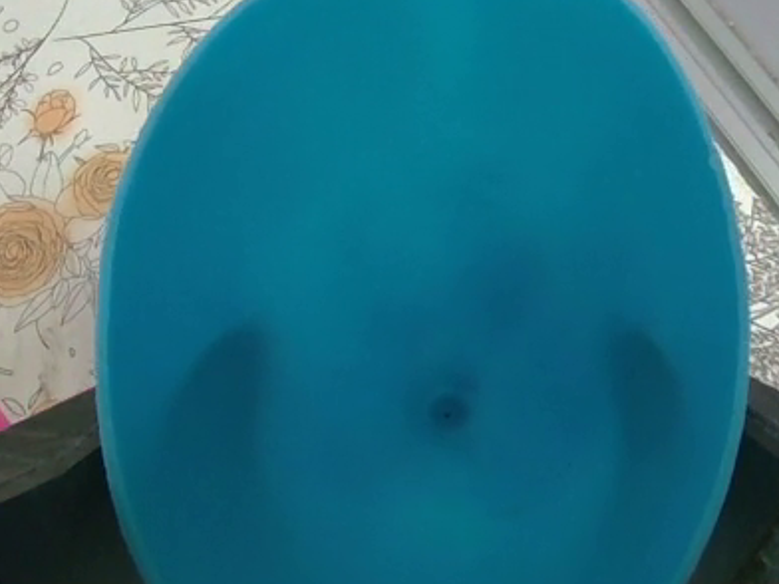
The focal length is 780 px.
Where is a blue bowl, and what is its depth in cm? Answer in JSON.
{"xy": [422, 320], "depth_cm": 12.1}
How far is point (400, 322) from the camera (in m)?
0.120
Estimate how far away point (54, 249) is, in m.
0.289
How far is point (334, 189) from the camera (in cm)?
10.9
